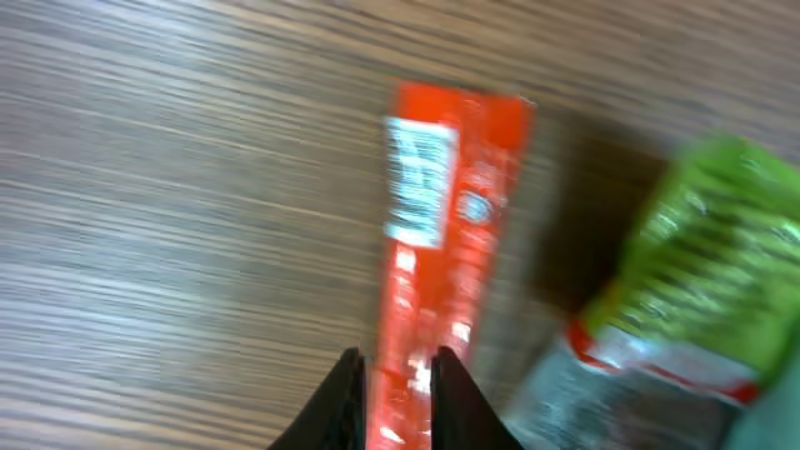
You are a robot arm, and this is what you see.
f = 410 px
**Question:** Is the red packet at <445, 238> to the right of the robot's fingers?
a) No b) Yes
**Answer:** b) Yes

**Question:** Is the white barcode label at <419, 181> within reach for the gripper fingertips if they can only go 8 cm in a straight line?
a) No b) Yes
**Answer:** b) Yes

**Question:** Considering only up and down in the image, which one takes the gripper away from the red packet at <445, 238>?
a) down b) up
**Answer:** a) down

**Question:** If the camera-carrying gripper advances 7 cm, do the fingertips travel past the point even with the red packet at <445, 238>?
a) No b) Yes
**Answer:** b) Yes

